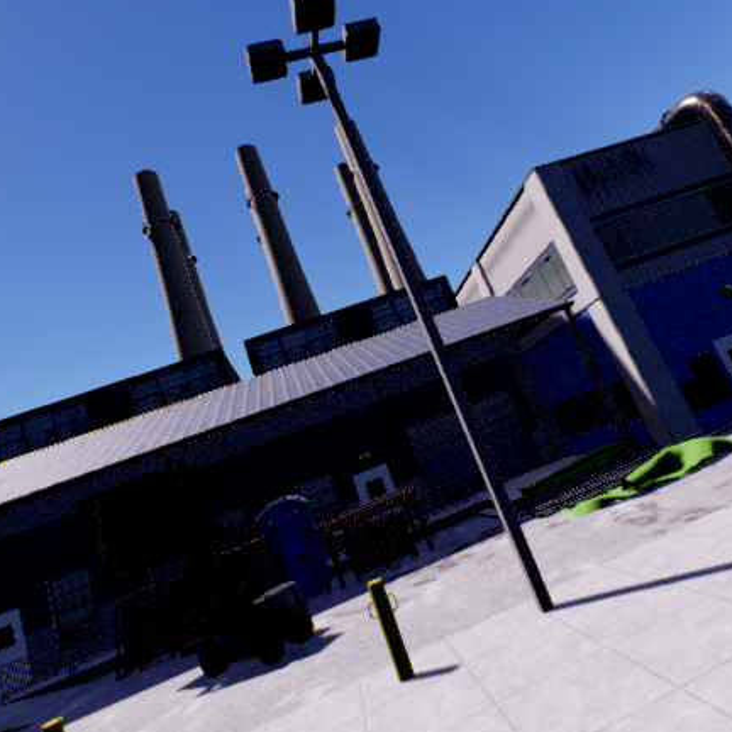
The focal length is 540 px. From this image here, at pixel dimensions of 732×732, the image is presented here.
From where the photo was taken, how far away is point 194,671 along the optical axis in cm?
1354

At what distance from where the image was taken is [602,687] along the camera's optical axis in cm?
516

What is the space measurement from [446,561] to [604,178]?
13.8 m

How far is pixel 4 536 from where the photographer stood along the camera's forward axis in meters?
21.7

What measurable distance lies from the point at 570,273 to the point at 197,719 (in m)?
15.7

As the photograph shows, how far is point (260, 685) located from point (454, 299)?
20.9 m

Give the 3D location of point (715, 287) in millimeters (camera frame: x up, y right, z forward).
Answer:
(2711, 11784, 17576)

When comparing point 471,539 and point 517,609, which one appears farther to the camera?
point 471,539

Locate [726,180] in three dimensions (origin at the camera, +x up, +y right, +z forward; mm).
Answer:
(6771, 13074, 18530)

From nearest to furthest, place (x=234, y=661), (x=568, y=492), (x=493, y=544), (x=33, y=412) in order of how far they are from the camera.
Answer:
(x=234, y=661), (x=493, y=544), (x=568, y=492), (x=33, y=412)

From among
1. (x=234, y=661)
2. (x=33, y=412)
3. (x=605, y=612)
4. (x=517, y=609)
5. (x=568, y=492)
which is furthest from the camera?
(x=33, y=412)

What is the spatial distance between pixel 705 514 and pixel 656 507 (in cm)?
175

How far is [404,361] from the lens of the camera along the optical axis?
17620 millimetres

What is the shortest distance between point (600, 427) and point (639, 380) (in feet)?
14.5

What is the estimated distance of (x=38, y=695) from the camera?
18.0m

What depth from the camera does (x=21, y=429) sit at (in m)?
25.6

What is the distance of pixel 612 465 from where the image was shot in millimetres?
16975

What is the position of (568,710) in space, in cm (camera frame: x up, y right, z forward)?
(-297, 179, 503)

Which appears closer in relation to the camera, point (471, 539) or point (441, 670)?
point (441, 670)

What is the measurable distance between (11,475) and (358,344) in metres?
13.2

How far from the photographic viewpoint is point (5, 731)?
15152 millimetres

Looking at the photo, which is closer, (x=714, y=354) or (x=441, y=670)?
(x=441, y=670)

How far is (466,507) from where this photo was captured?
19927 millimetres
